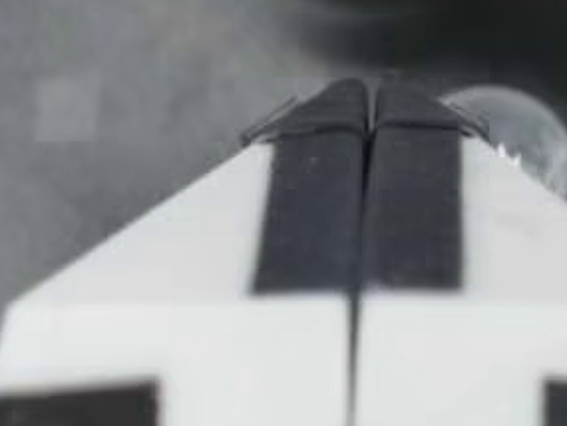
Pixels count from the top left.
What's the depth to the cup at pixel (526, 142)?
about 354 millimeters
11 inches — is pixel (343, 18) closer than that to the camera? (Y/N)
N
